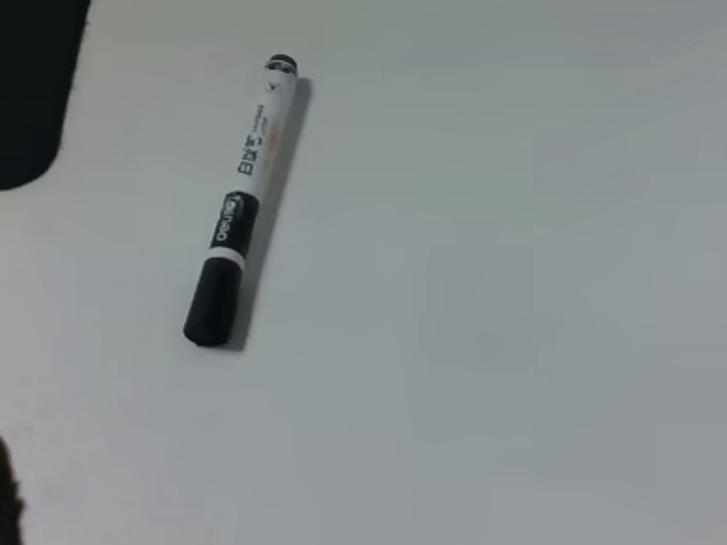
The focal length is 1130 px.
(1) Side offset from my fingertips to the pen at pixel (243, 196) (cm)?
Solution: 6.8 to the left
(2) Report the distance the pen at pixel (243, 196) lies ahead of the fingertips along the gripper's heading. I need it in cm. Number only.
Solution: 31.5
